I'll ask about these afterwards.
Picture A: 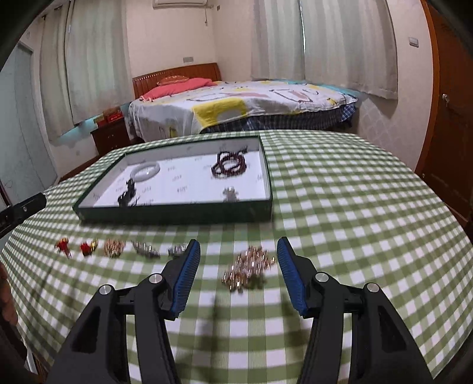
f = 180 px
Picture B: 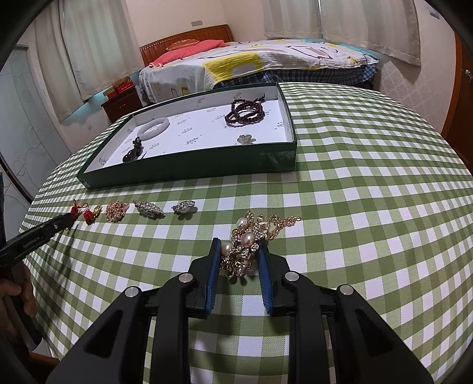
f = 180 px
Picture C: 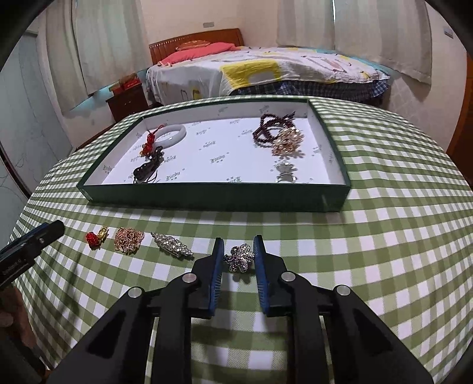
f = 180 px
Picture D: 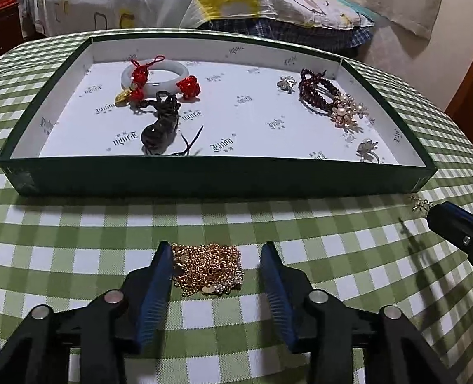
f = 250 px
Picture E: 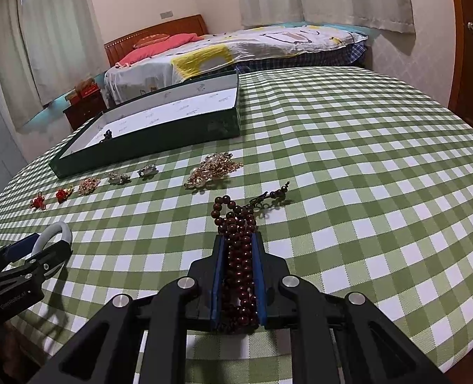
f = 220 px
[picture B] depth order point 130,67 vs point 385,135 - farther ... Point 130,67
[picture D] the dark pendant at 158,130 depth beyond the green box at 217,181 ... 2 centimetres
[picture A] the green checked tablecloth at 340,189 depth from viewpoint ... 25 centimetres
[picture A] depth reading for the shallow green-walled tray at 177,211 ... 20 centimetres
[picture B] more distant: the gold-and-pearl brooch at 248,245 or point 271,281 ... The gold-and-pearl brooch at 248,245
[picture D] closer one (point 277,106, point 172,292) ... Point 172,292
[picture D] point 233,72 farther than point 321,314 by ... 19 centimetres
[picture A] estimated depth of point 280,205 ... 24 centimetres
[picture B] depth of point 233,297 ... 11 centimetres
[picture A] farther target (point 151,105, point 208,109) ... Point 151,105
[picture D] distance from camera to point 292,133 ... 21 centimetres
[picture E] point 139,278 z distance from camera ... 13 centimetres
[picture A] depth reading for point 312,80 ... 138 centimetres
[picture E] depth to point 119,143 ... 24 centimetres
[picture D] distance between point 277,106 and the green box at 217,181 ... 13 centimetres
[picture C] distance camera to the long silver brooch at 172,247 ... 14 centimetres
